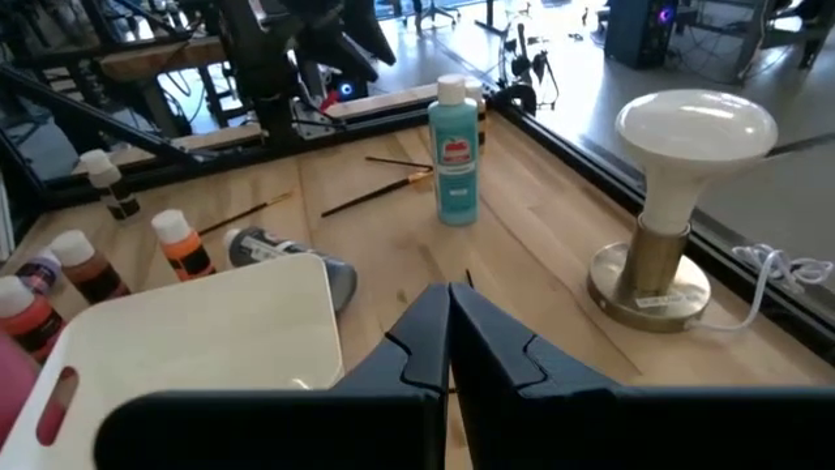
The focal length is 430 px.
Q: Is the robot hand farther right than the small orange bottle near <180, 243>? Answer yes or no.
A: yes
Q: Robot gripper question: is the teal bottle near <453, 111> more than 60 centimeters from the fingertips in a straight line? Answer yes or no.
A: no
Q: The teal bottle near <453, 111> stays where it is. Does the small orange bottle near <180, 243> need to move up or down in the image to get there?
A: up
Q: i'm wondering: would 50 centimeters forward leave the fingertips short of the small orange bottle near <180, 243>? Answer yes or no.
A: no
